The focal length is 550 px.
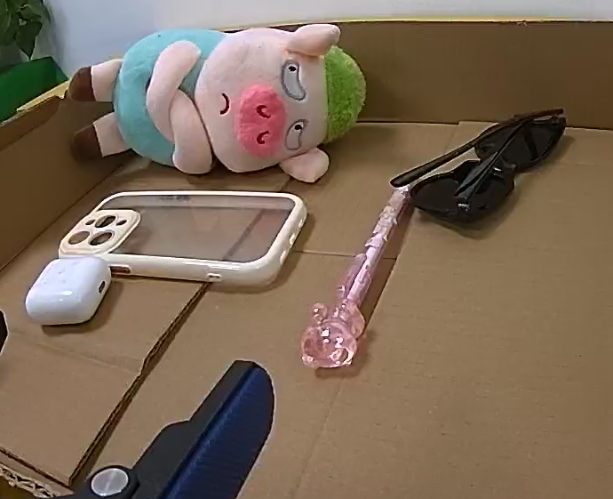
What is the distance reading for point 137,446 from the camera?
0.199 meters

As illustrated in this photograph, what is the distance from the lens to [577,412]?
170 mm

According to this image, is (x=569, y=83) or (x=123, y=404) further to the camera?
(x=569, y=83)

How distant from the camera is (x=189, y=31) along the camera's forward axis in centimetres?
35.7

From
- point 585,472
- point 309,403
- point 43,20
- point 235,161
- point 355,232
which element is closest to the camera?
point 585,472

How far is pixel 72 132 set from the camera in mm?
381

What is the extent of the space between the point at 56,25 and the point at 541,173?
3.995 feet

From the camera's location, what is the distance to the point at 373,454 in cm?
17.8

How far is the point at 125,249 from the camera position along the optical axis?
1.021 feet

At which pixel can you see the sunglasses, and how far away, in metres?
[486, 168], 0.283 metres

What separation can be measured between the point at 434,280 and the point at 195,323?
115 millimetres

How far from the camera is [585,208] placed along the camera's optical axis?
27.2cm

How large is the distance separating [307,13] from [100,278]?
0.771m

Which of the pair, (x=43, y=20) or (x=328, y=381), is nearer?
(x=328, y=381)

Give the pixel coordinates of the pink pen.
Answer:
[358,279]

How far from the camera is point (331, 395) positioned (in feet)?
0.670

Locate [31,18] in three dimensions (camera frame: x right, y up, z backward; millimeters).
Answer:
(-675, 495, -1073)

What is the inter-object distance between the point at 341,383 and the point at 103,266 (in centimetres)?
14.5

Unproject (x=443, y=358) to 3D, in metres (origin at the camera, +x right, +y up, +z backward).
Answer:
(0.053, -0.043, -0.207)
